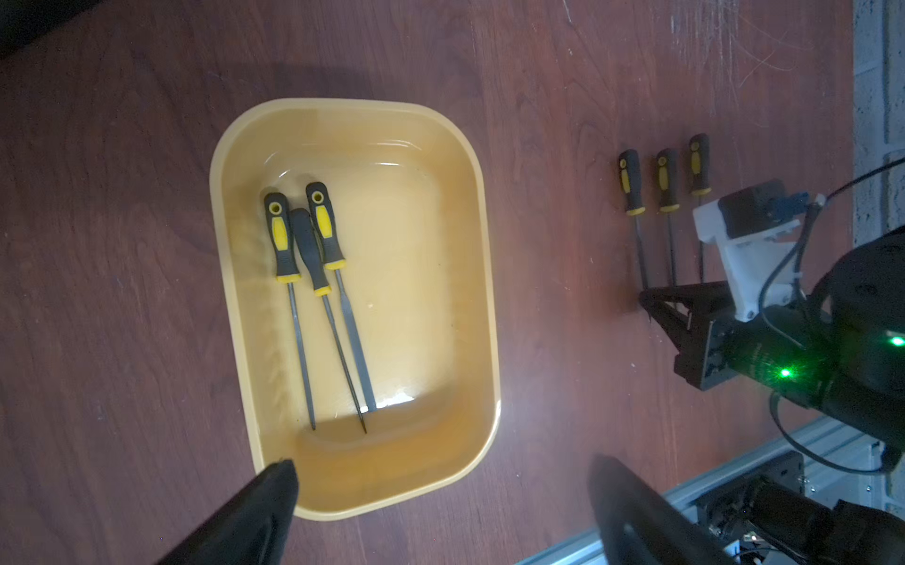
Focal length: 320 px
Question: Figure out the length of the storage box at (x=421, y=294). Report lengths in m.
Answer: 0.253

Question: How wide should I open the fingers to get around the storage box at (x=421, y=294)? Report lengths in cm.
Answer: 16.6

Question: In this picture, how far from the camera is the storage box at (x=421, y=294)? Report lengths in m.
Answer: 0.281

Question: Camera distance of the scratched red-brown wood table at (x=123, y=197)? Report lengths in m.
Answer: 0.217

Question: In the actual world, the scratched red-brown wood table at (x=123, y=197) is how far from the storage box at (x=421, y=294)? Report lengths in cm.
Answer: 22.0

